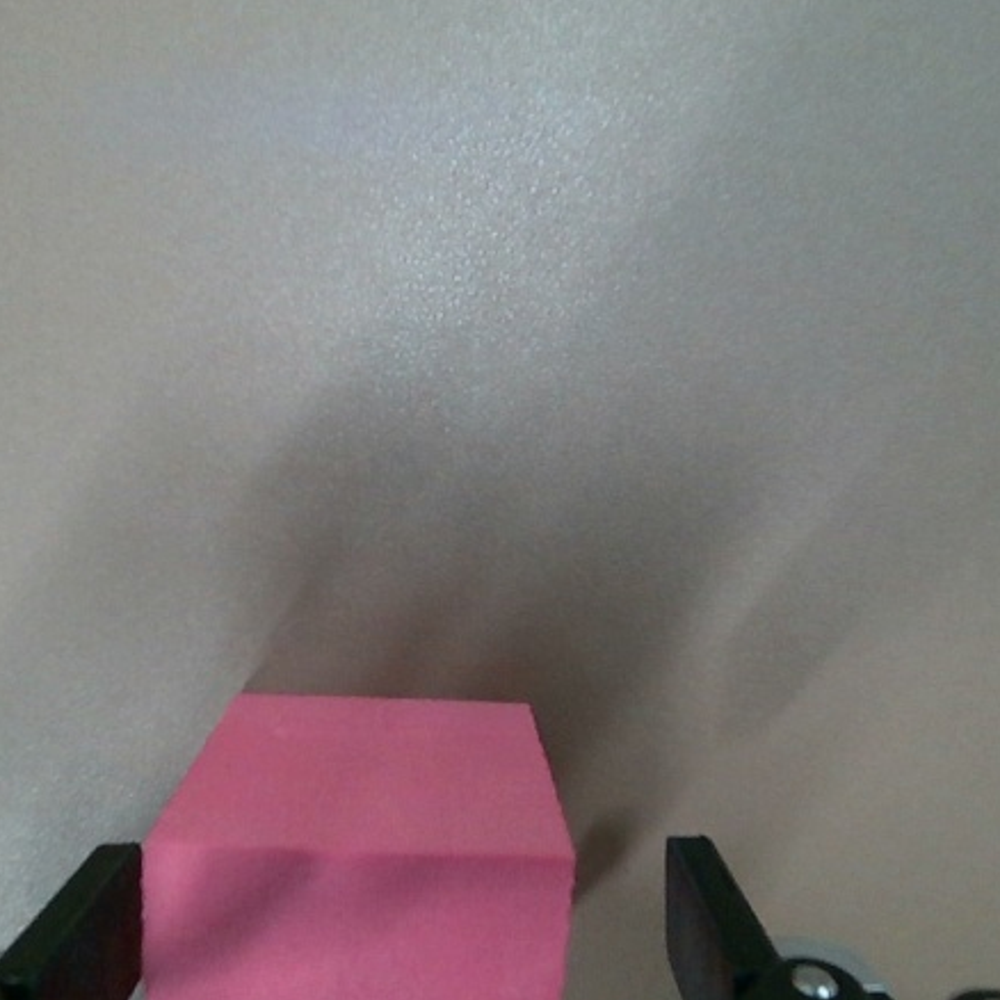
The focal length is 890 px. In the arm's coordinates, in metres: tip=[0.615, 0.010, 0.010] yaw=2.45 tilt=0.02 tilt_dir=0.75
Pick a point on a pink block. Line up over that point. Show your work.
Pink block: pixel (357, 866)
Where the gripper would land: (408, 850)
Error right in the picture ≈ -0.004 m
Error up in the picture ≈ 0.022 m
Picture right, in the arm's axes = (cos(yaw), sin(yaw)) = (cos(2.45), sin(2.45)) = (-0.770, 0.638)
Picture up, in the arm's axes = (-sin(yaw), cos(yaw)) = (-0.638, -0.770)
Move = error right × picture right + error up × picture up = -0.004 × (-0.770, 0.638) + 0.022 × (-0.638, -0.770) = (-0.011, -0.019) m
Goal = tip + move = (0.615, 0.010) + (-0.011, -0.019) = (0.604, -0.009) m
Distance to move = √((-0.011)² + (-0.019)²) = 0.022 m
Already lined up (within 0.02 m)? 0.022 ≥ 0.02, so no
